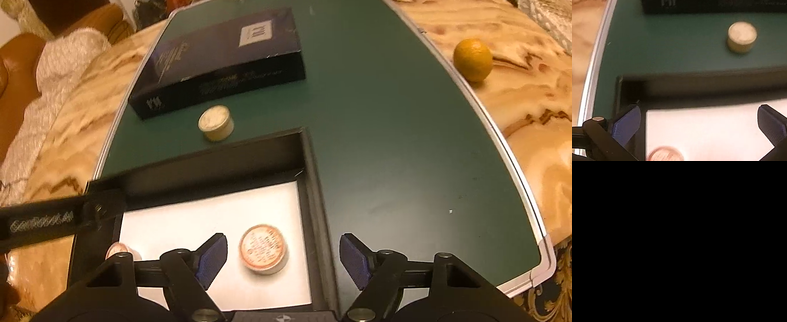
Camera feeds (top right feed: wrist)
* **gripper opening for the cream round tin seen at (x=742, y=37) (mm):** 42
